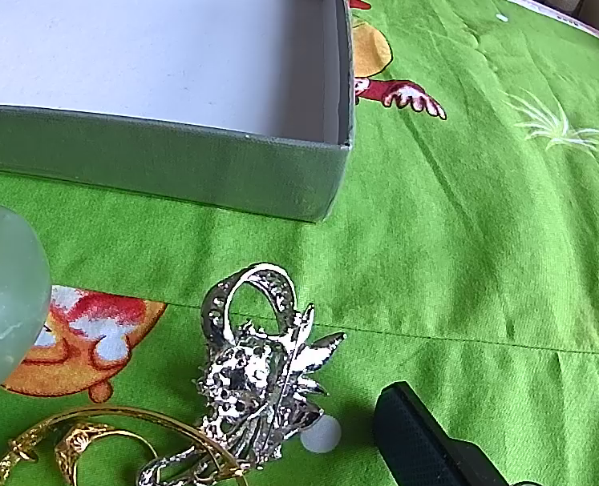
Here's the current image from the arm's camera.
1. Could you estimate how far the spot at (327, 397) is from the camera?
about 11.9 centimetres
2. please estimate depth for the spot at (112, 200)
about 14.4 centimetres
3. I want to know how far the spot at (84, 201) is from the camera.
about 14.1 centimetres
